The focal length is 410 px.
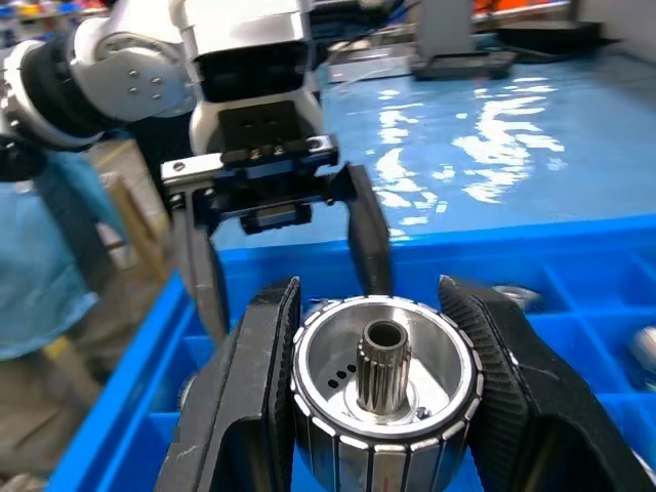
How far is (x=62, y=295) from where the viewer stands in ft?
2.661

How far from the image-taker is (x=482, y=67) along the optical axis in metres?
0.802

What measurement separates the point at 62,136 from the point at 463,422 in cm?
30.2

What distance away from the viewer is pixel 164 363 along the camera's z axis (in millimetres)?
212

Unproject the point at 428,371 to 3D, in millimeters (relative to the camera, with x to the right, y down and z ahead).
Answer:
(21, 24, 78)

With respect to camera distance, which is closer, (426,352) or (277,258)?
(426,352)

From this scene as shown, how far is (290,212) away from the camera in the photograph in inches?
7.56

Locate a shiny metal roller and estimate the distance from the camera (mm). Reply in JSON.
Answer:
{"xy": [383, 374], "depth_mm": 67}

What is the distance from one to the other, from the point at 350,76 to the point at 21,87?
0.769 metres

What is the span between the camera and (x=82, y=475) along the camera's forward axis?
15.7 cm

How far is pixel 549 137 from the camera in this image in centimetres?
52.5

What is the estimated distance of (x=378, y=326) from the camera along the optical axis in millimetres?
72

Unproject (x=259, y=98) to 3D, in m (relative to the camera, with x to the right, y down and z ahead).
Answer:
(-0.026, -0.061, 0.166)

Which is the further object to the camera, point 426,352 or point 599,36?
point 599,36

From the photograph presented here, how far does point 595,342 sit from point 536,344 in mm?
164

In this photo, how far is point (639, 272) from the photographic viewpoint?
235mm

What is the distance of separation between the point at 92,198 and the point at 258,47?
0.864 meters

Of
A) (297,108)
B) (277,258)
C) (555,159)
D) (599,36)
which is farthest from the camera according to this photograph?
(599,36)
